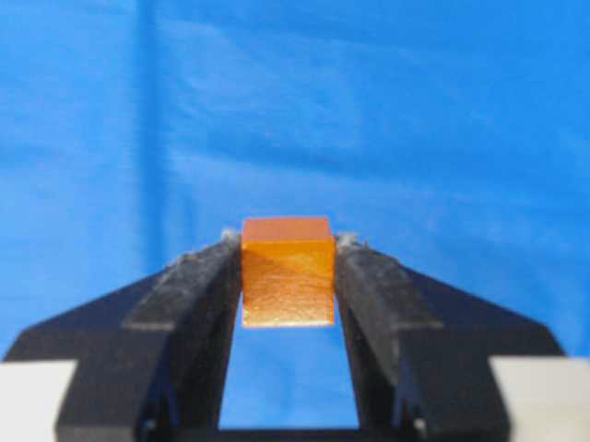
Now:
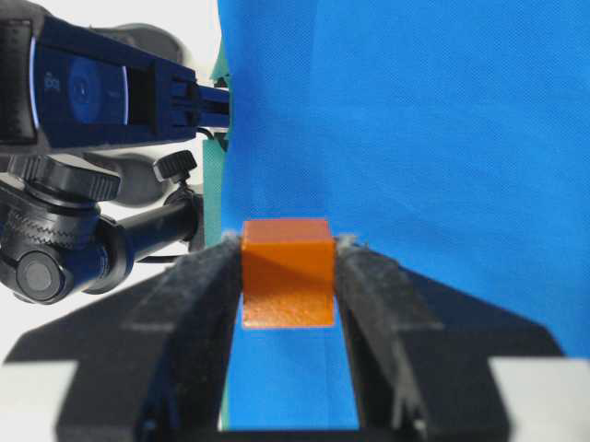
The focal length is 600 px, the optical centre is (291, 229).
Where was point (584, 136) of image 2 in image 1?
[115, 57]
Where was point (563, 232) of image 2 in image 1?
[102, 155]
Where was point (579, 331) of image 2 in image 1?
[124, 255]
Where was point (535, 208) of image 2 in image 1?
[73, 129]
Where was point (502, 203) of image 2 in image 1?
[41, 122]
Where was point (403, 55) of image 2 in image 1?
out of view
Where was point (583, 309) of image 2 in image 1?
[126, 233]
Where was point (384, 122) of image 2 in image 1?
out of view
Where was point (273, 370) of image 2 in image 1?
out of view
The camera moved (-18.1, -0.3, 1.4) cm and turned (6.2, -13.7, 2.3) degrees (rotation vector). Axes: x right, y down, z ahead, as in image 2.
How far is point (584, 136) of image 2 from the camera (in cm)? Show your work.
Match in image 1: (115, 57)
Lens distortion: small
Without the rotation = (115, 57) rotated by (-6.2, 13.7, -2.3) degrees = (261, 135)
Parallax in x = 261 - 584 = -323 px
Pixels from centre = 261 - 291 = -30 px
Depth = (focal length * move right - pixels from centre * move ahead) / parallax = (600 * (-18.1) - (-30) * 1.4) / (-323) = (-10860 - (-42)) / (-323) = -10818 / (-323) = 33.5 cm
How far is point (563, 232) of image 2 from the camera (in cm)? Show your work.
Match in image 1: (102, 155)
Lens distortion: small
Without the rotation = (102, 155) rotated by (-6.2, 13.7, -2.3) degrees = (251, 227)
Parallax in x = 251 - 563 = -312 px
Pixels from centre = 251 - 291 = -40 px
Depth = (focal length * move right - pixels from centre * move ahead) / parallax = (600 * (-18.1) - (-40) * 1.4) / (-312) = (-10860 - (-56)) / (-312) = -10804 / (-312) = 34.6 cm
